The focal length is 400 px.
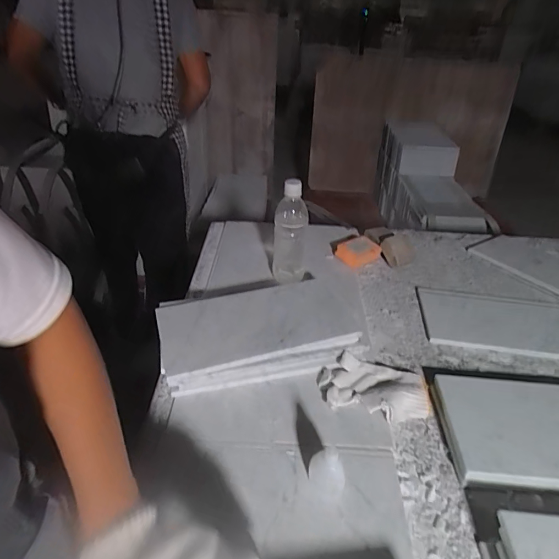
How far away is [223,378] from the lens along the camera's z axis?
584 millimetres

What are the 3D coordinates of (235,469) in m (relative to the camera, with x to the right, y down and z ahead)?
(-0.055, 0.237, 0.492)

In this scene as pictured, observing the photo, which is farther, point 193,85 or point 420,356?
point 193,85

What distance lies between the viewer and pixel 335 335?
61.9cm

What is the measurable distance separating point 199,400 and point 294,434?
5.67 inches

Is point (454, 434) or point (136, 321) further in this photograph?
point (136, 321)

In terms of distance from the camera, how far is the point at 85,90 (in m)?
1.17

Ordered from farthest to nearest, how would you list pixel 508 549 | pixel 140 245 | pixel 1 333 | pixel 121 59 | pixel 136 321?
pixel 136 321 → pixel 140 245 → pixel 121 59 → pixel 508 549 → pixel 1 333

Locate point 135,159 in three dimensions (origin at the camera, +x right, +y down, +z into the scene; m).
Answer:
(-0.428, -0.357, 1.172)

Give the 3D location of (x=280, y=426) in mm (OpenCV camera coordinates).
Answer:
(1, 202, 545)

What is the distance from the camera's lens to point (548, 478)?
0.49 m

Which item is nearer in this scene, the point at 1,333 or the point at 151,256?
the point at 1,333

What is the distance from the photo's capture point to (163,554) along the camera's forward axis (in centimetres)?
30.4

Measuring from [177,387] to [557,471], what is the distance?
0.50 meters

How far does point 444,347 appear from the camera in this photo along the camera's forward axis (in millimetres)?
697

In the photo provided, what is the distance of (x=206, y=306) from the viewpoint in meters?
0.69

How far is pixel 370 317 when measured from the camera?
0.75m

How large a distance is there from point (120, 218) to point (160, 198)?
0.22 meters

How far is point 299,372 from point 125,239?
1.08m

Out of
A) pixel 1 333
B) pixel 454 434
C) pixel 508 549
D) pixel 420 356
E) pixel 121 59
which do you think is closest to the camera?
pixel 1 333

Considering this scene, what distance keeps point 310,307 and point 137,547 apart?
42.1 centimetres

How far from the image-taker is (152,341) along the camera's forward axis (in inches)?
71.06

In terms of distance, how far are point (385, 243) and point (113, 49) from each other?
3.147 ft
